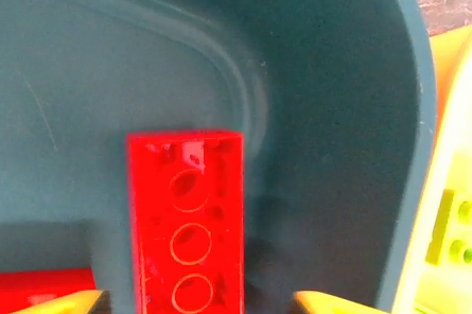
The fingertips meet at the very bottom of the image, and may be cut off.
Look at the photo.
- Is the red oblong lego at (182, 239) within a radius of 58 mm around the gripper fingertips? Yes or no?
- yes
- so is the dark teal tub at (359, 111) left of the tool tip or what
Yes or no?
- no
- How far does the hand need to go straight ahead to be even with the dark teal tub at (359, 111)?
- Along where the gripper points, the separation between its tips and the dark teal tub at (359, 111) is 4 cm.
